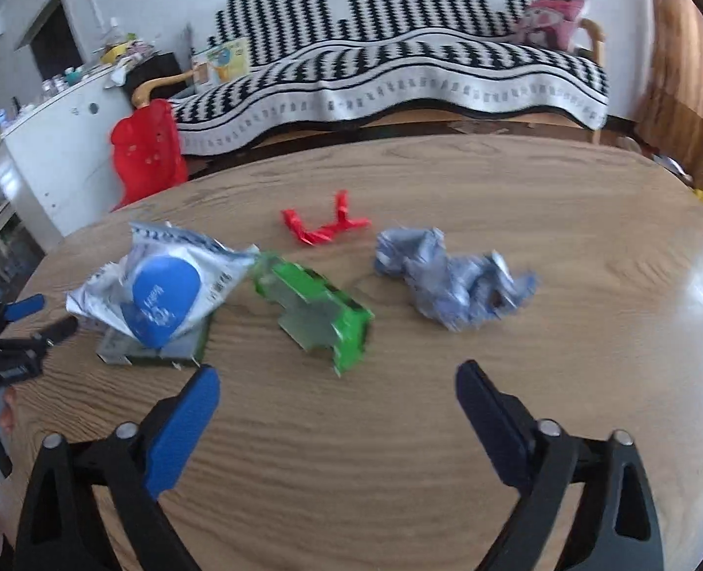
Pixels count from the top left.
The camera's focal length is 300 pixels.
**Question:** Which is farther out, the spot at (250, 345) or the spot at (128, 251)?
**Answer:** The spot at (128, 251).

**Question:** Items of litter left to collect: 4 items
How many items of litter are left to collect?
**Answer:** There are 4 items of litter left to collect.

**Question:** Figure out whether the green carton located at (322, 314) or the table located at (558, 198) is nearer the camera.
**Answer:** The green carton.

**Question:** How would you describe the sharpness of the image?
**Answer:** Soft and slightly blurred

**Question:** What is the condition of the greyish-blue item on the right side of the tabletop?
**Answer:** It is crumpled.

**Question:** Assess if the spot at (534, 190) is at a larger distance from the camera than the spot at (494, 136).
**Answer:** No.

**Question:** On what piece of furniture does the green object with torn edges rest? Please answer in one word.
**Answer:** Table

**Question:** Depth comparison between the spot at (189, 136) and the spot at (237, 462): which is farther?
**Answer:** The spot at (189, 136).

